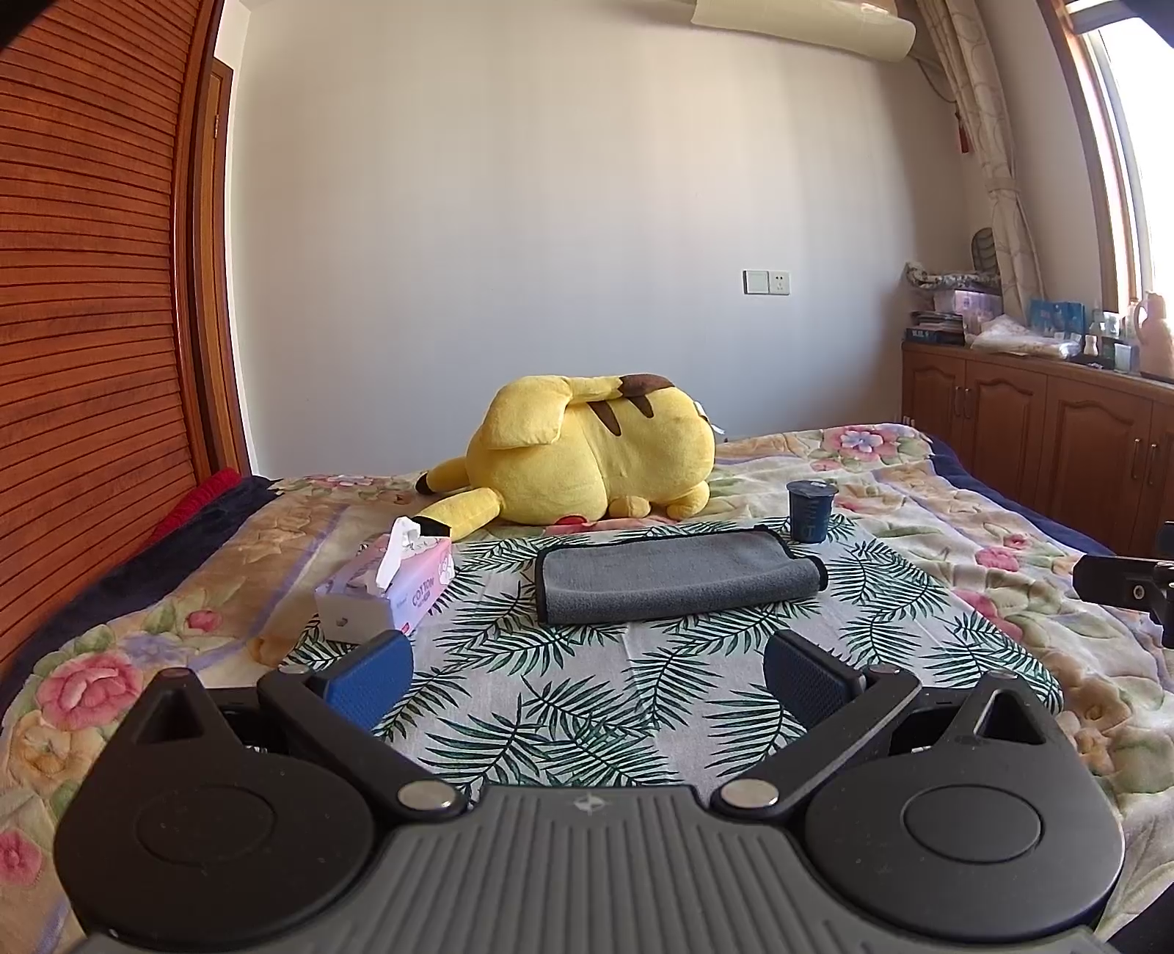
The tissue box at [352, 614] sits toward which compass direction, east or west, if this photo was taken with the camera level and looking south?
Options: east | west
east
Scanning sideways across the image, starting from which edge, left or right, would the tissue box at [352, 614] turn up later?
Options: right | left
right
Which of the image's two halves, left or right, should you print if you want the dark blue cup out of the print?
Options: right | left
left
